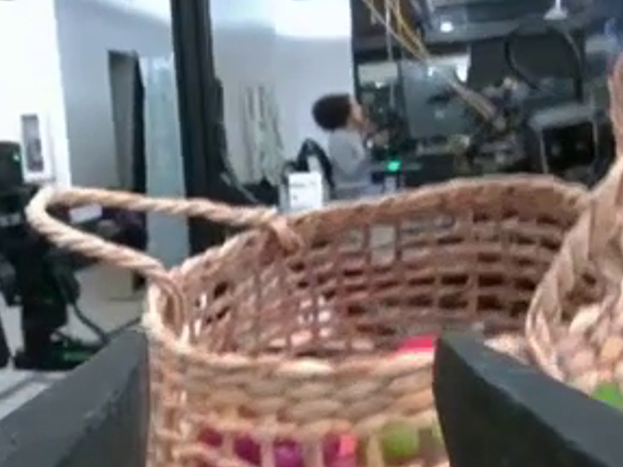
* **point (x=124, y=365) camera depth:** 8.9cm.
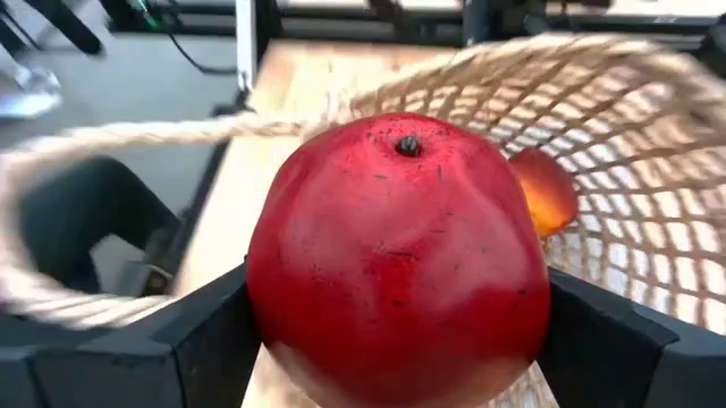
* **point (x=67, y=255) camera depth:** 65.5cm.
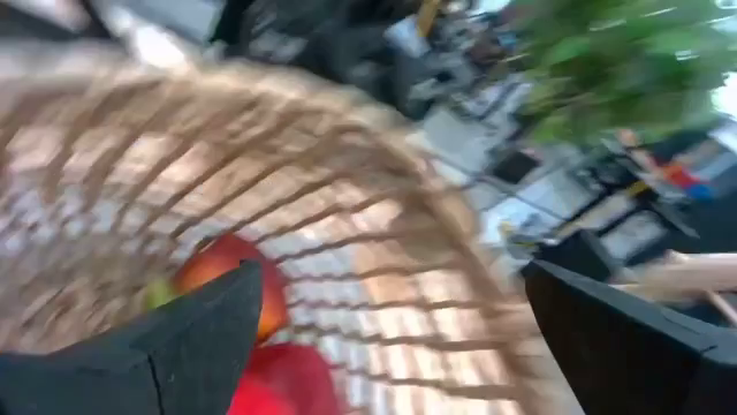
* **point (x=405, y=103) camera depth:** 31.0cm.
